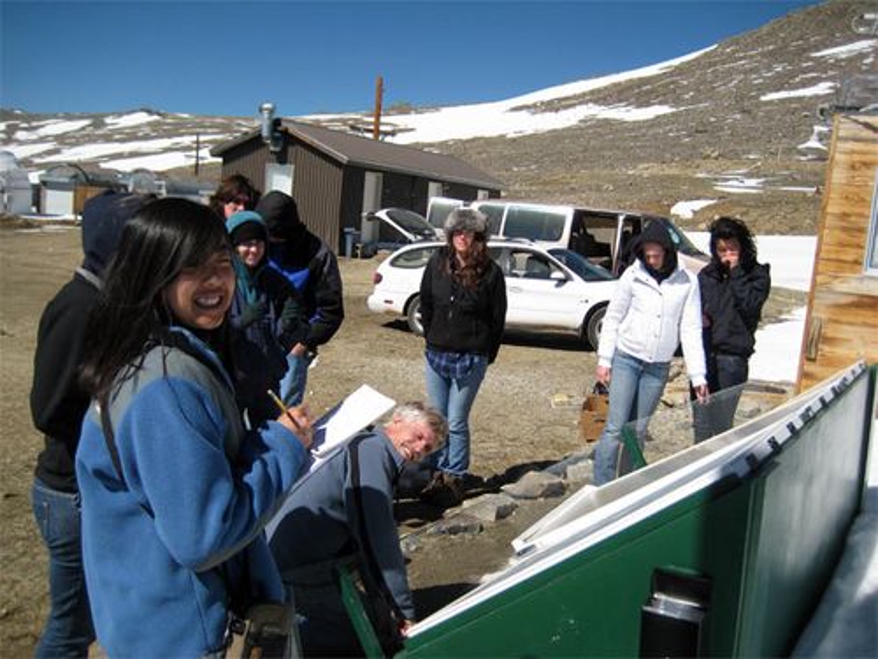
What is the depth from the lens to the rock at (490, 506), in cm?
456.6
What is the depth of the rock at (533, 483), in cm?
451.6
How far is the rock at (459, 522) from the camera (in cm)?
439.5
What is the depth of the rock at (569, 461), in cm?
411.1
